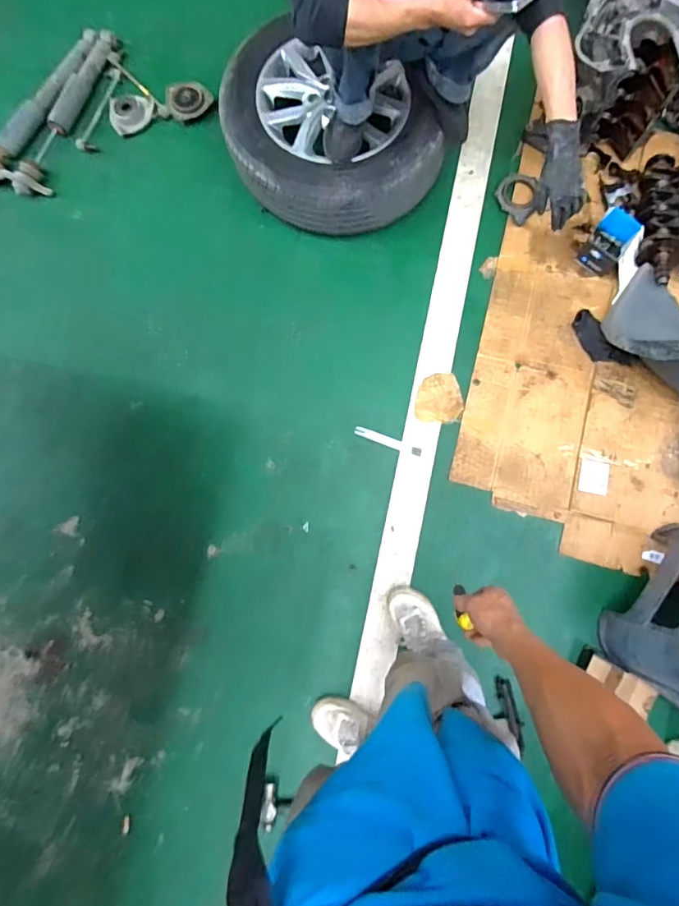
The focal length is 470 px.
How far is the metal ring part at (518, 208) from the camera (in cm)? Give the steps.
Edges: (518, 173), (518, 226)
Physical size ≈ 16.1 cm
Apparent size = 226 - 173 = 53 px
Depth = focal length · physical size / apparent size = 470 · 16.1 / 53 = 142.8 cm
